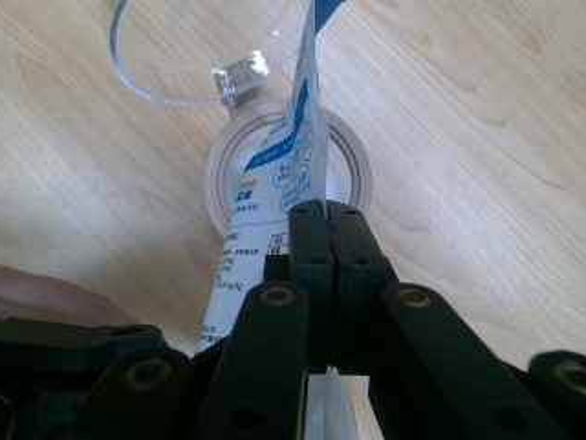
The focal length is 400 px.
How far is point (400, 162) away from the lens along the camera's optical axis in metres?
0.285

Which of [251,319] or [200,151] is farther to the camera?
[200,151]

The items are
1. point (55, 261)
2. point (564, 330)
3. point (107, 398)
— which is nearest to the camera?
point (107, 398)

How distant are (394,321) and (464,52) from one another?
28.2 centimetres

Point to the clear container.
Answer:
(196, 55)

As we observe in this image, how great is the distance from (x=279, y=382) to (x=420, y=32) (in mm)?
297

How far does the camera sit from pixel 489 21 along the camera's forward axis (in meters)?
0.291

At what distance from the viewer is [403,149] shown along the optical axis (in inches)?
11.22

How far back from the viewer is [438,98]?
0.943 ft

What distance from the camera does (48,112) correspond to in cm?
26.9

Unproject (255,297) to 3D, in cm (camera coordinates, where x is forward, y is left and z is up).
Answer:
(7.5, 0.7, -1.5)

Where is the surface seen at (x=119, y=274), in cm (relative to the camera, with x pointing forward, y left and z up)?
(27.0, 11.8, -3.7)

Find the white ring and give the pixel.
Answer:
(222, 175)

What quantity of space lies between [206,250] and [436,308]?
0.220 meters

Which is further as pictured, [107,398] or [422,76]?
[422,76]

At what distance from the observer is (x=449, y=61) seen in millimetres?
288

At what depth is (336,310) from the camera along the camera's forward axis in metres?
0.086

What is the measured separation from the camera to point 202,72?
277 millimetres

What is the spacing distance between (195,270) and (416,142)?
0.181 meters
